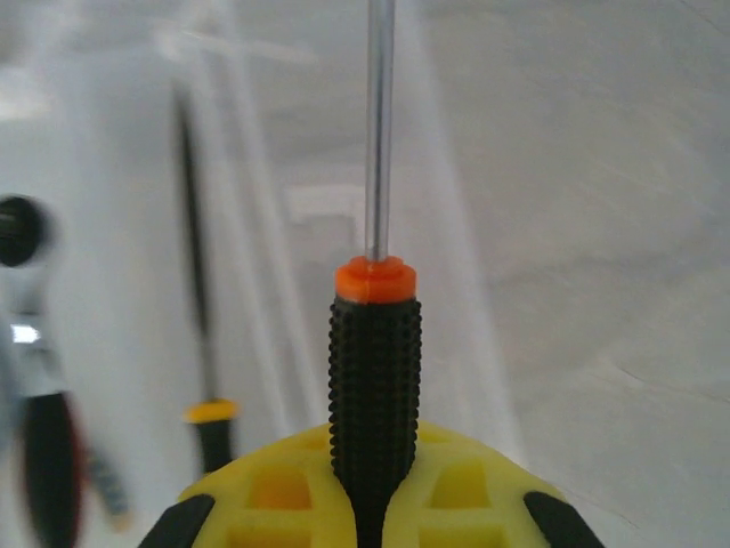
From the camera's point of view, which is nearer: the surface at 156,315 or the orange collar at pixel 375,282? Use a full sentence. Between the surface at 156,315 and the orange collar at pixel 375,282, the lens is nearest to the orange collar at pixel 375,282.
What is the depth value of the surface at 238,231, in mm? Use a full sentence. The estimated depth of the surface at 238,231 from the camera is 271 millimeters.
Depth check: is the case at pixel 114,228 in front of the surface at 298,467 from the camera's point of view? Nope
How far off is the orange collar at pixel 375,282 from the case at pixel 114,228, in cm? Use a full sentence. From the case at pixel 114,228 to the orange collar at pixel 375,282 it is 24.4 centimeters.
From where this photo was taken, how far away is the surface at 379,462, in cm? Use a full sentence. The range from the camera to the surface at 379,462 is 7.7 centimeters.
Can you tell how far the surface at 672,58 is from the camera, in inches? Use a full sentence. The estimated depth of the surface at 672,58 from the camera is 11.0 inches.
